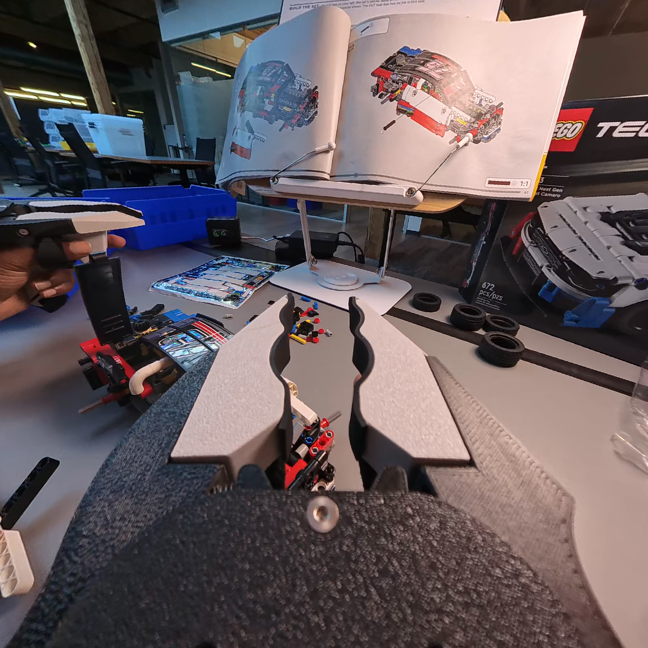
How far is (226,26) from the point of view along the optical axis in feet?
12.563

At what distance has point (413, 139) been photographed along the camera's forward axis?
1.096 ft

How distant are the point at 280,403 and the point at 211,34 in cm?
620.5

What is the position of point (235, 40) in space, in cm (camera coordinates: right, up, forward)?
(-144.0, 460.9, 441.8)

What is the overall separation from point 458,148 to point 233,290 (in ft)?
1.193

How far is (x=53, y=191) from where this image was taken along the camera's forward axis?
3.962 m

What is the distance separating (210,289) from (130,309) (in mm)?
111

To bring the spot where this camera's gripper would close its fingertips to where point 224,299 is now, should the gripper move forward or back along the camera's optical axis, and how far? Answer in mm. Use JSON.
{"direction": "forward", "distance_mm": 266}

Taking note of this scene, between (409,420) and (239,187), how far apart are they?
1.792 feet

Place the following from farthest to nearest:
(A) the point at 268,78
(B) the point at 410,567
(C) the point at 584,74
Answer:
(C) the point at 584,74 → (A) the point at 268,78 → (B) the point at 410,567

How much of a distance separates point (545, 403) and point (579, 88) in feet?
12.399

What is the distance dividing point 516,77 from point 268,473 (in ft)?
1.547

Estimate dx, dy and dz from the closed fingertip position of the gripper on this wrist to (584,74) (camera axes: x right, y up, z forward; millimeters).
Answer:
(2381, 2264, 2333)

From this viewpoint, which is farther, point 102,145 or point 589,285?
point 102,145

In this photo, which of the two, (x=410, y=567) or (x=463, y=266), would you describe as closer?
(x=410, y=567)

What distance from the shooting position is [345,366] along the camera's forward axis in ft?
0.991

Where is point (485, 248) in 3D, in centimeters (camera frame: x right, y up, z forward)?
(24.3, 11.3, 40.8)

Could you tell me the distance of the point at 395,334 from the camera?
10.4 centimetres

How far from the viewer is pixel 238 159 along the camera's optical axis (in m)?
0.415

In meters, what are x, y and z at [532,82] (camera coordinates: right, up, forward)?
(0.235, 0.273, 0.307)

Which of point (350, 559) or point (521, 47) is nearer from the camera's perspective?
point (350, 559)

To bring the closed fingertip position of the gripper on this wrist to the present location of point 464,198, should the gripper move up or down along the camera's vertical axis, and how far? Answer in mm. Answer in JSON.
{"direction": "up", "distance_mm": 143}

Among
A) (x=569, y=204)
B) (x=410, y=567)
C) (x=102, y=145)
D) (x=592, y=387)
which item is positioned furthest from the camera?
(x=102, y=145)

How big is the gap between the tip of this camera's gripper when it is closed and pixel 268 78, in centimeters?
40.3

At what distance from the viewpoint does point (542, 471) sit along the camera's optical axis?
0.060 meters

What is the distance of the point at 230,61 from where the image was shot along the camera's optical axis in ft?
15.417

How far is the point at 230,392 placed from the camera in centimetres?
7.9
